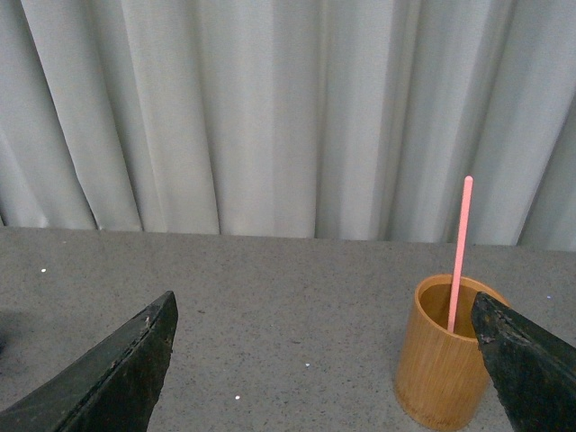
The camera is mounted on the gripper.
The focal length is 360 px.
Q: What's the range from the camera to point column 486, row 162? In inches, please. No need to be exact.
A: about 23 in
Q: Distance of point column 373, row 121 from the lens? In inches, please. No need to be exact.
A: about 21 in
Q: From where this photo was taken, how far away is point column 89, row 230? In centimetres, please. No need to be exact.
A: about 65 cm
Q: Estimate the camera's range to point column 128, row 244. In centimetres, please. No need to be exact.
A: about 61 cm
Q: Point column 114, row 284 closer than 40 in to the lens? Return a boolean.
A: true
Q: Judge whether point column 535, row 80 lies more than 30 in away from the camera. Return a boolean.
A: false
